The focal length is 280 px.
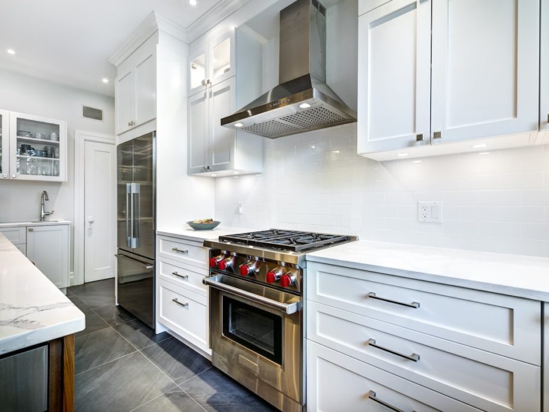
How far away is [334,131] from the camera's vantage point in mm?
2152

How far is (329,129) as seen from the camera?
2175 mm

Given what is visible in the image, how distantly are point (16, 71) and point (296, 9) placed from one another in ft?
12.9

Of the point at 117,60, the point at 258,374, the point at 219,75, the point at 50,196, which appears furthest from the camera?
the point at 50,196

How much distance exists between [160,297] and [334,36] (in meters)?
2.69

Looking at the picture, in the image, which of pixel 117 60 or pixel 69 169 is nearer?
pixel 117 60

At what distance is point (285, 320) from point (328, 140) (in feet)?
4.42

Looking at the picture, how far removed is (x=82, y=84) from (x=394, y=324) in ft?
16.2

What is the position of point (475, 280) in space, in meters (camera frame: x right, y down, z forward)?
(0.74, 0.27, 1.04)

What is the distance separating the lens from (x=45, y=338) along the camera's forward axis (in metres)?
0.63

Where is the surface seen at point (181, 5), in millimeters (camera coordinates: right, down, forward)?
(-811, -1746, 2434)

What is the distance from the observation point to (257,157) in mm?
2574

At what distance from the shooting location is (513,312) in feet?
3.23

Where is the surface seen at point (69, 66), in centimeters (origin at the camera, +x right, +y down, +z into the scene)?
(-261, -177, 351)

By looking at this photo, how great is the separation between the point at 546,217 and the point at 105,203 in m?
4.98

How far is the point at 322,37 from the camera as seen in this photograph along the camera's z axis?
84.5 inches

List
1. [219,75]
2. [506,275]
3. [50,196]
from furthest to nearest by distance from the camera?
[50,196]
[219,75]
[506,275]

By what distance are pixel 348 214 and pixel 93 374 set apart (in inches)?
86.3

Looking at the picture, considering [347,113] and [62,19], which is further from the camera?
[62,19]

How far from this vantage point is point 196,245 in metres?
2.17

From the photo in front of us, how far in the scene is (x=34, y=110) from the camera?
384 cm

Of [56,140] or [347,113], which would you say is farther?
[56,140]

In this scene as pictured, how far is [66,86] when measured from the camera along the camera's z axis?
13.4ft
